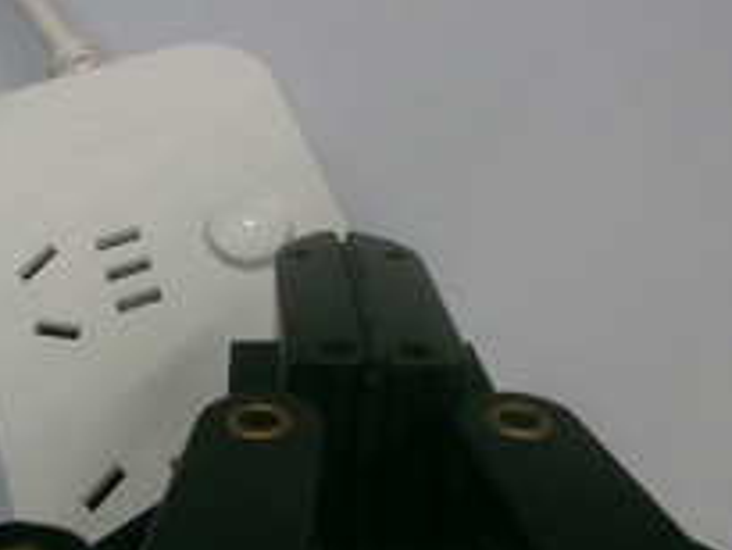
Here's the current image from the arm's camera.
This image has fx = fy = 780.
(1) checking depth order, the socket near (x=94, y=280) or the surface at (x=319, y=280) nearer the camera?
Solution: The surface at (x=319, y=280)
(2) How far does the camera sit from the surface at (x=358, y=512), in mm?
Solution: Approx. 84 millimeters
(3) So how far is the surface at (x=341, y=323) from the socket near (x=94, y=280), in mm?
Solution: Approx. 62 millimeters
